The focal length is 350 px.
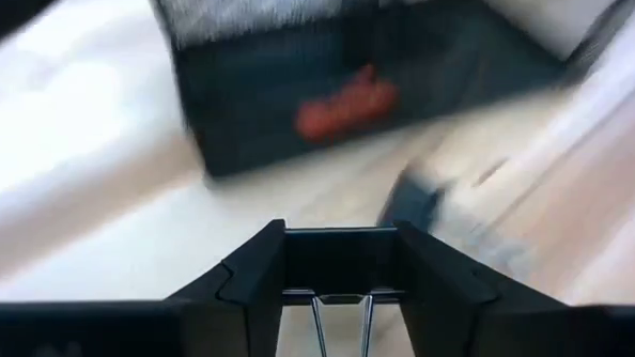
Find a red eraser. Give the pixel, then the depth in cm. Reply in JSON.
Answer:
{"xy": [346, 104], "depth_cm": 18.4}

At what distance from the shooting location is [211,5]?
7.72 inches

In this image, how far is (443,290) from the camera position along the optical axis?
0.071m

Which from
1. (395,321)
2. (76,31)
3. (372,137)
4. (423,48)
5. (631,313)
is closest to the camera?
(631,313)

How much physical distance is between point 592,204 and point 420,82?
0.331ft

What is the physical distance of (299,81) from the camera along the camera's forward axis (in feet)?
0.630

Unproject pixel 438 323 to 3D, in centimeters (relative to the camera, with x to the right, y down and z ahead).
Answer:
(2.6, 3.1, 7.3)

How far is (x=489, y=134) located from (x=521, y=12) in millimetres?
127

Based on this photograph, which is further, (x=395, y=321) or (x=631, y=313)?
(x=395, y=321)

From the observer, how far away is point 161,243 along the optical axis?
0.144 metres

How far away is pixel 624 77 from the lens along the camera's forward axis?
0.687 feet

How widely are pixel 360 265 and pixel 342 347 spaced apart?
0.150 ft

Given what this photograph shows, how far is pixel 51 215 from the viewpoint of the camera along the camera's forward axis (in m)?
0.151

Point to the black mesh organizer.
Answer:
(319,78)

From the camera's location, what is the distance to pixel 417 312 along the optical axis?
84 millimetres

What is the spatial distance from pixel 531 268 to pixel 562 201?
41 mm

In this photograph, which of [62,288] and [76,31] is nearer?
[62,288]

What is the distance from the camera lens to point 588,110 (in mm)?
193

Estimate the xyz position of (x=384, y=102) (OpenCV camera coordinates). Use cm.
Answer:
(3.6, -4.1, 18.6)
